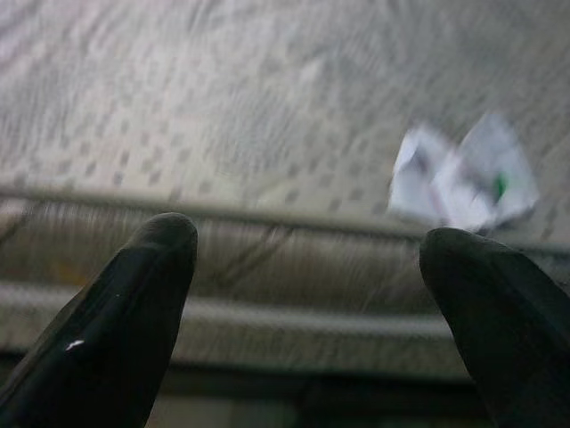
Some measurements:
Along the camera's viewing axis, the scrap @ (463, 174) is 22.9 cm out.
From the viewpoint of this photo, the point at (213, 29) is 34.9 cm away.
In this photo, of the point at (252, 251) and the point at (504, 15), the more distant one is the point at (504, 15).
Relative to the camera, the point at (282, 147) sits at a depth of 25.7 cm.
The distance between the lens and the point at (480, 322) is 7.7 cm.
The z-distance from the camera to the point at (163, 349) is 8.0 cm.
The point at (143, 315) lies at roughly 6.8 cm from the camera.
